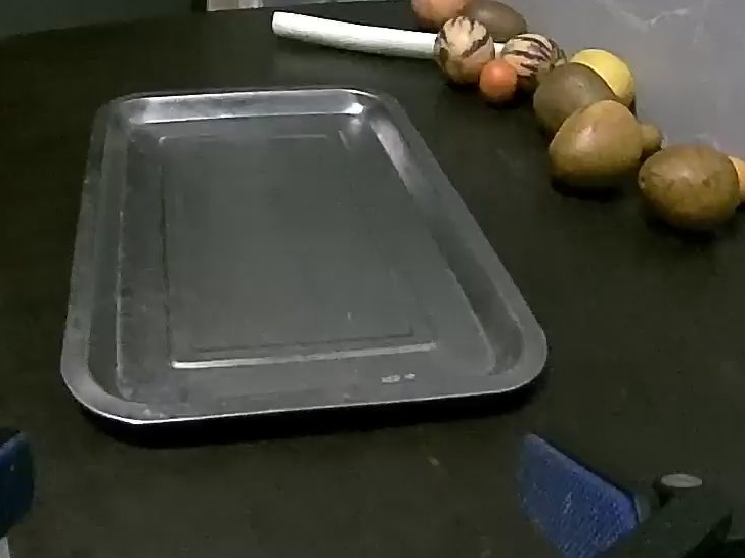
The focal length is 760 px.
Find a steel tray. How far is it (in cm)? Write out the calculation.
Pixel: (276, 250)
Edge pixels: (72, 268), (479, 230)
Apparent size = √((479 − 72)² + (268 − 230)²) = 409 px
Physical size ≈ 20.4 cm
Distance from the camera = focal length × physical size ÷ apparent size = 760 × 20.4 ÷ 409 = 37.9 cm
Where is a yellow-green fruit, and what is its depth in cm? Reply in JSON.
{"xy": [601, 61], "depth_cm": 51.8}
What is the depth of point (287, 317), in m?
0.35
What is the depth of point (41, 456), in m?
0.27
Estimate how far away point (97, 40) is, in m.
0.64
